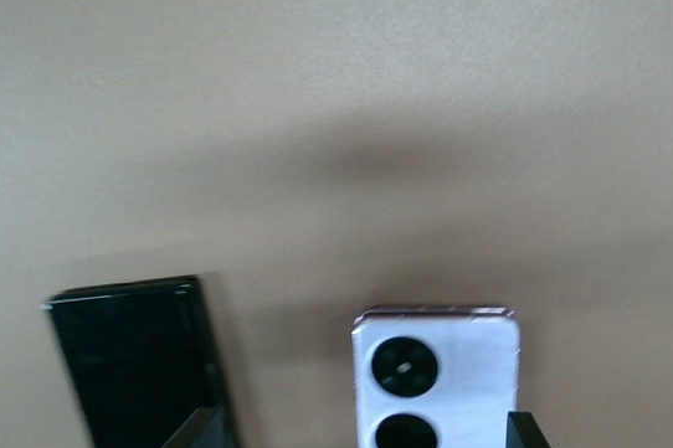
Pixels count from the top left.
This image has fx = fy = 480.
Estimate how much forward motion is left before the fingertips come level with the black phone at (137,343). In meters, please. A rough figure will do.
Approx. 0.06 m.

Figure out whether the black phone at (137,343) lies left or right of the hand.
Left.

